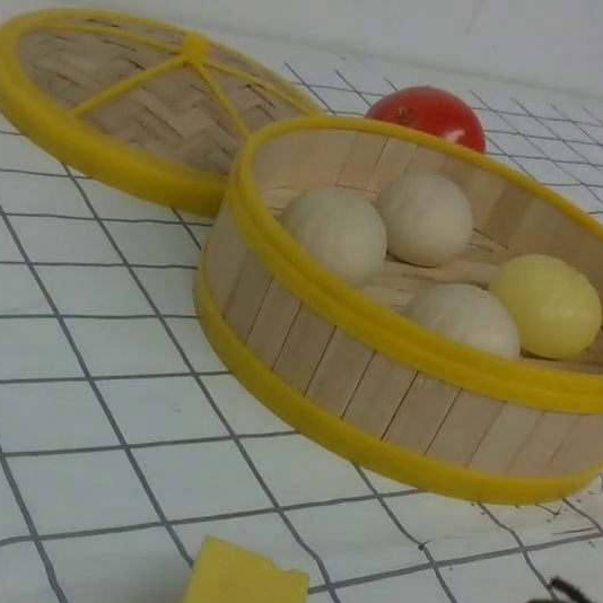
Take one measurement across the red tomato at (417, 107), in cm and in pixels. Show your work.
Real size: about 5.8 cm
Opposite edges: (384, 97), (481, 127)
Size in the image = sqrt((481 - 384)^2 + (127 - 97)^2) = 102 px
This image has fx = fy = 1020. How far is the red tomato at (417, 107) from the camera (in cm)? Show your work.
Distance from the camera = focal length * real size / size in the image = 1020 * 5.8 / 102 = 58.0 cm
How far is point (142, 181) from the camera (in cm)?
52.3
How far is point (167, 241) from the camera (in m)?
0.507
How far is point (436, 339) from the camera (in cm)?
38.3
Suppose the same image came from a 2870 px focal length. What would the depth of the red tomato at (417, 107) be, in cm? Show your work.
Distance from the camera = focal length * real size / size in the image = 2870 * 5.8 / 102 = 163.2 cm
